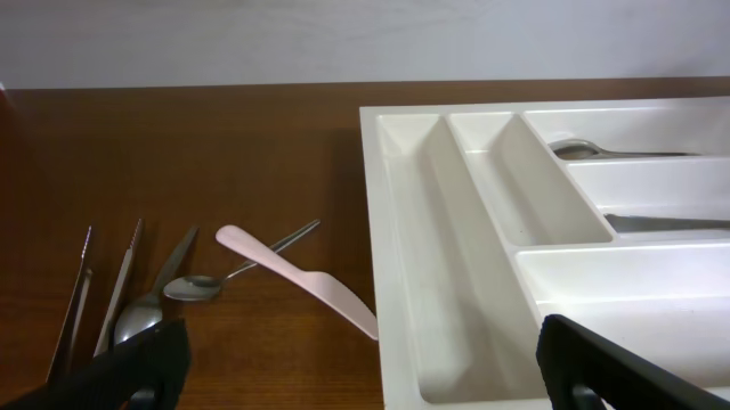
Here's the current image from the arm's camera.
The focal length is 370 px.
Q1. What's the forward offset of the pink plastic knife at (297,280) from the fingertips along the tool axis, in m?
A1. 0.167 m more.

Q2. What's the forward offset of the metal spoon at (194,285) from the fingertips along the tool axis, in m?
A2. 0.155 m more.

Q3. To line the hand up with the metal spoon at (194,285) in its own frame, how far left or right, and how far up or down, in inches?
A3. It's 5.2 in left and 4.2 in down in the gripper's frame.

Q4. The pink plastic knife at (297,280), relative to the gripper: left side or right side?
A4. Going by the photo, left.

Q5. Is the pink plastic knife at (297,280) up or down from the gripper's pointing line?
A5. You'd move down.

